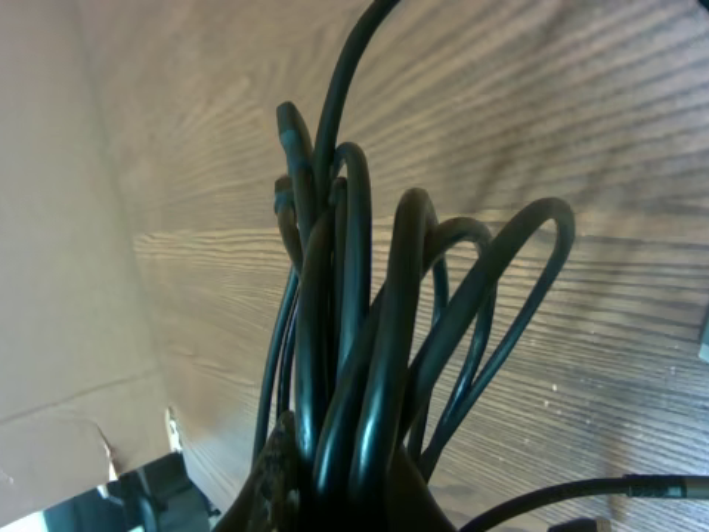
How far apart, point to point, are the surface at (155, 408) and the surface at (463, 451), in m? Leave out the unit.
0.669
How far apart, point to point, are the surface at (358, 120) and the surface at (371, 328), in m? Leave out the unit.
0.230
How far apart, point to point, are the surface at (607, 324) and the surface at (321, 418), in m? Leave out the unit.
0.164
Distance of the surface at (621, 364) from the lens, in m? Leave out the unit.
0.199
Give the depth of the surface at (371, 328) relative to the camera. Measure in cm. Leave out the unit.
8.1
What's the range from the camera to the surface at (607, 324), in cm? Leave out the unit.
19.9
